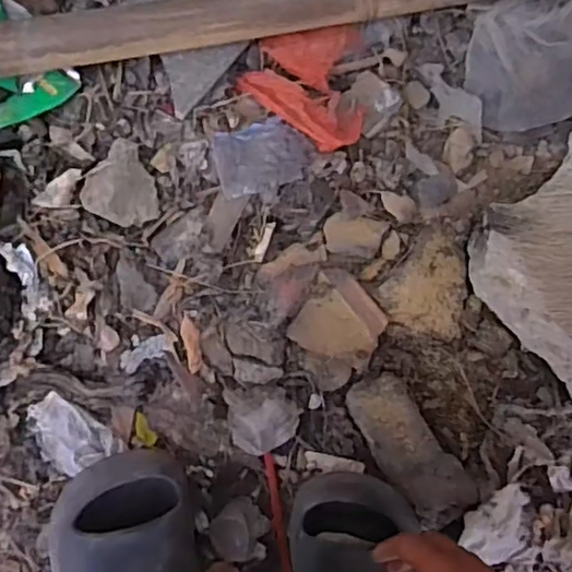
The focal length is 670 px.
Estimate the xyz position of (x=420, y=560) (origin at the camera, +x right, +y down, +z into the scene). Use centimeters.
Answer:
(10.5, 21.2, 50.1)

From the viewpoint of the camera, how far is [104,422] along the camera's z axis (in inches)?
24.43

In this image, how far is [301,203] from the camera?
2.070ft

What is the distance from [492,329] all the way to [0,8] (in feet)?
1.72

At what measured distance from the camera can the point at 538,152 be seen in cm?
64.0

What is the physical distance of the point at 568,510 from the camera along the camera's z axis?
627 millimetres

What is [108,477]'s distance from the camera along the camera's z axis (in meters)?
0.57

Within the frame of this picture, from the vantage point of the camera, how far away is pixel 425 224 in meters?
0.64

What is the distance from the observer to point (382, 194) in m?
0.64

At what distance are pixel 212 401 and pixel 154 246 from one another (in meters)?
0.15

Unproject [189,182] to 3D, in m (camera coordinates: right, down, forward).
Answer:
(-0.087, -0.094, 0.641)

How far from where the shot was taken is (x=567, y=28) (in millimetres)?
623

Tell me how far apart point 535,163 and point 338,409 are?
1.000 feet

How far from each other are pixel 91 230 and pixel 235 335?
0.16 m

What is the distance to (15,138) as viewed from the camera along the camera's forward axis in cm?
64.1

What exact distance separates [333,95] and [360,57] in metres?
0.06

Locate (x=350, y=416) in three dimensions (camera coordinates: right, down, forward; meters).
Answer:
(0.063, 0.124, 0.626)
